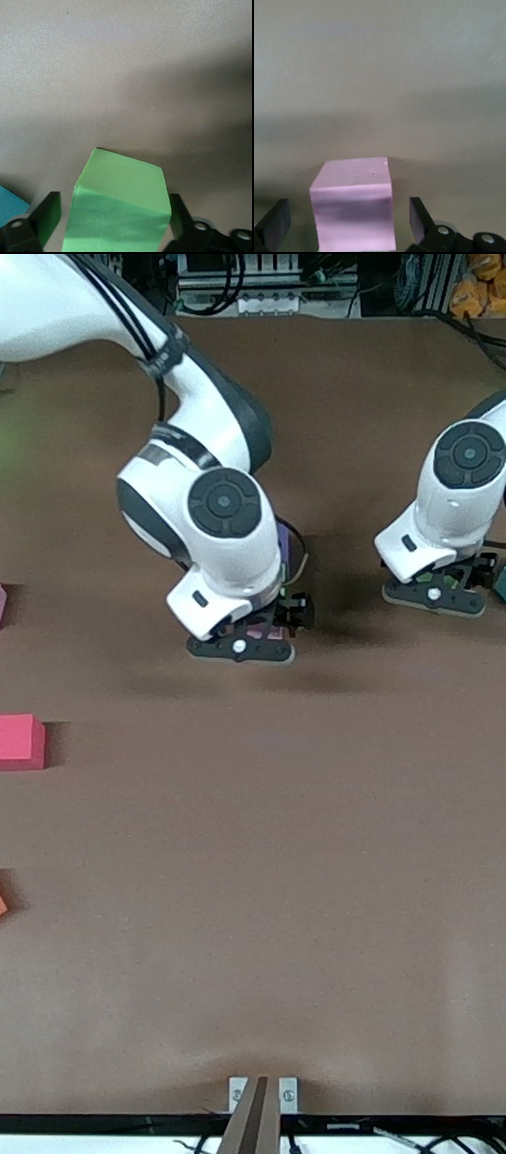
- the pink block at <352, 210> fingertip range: 2 centimeters
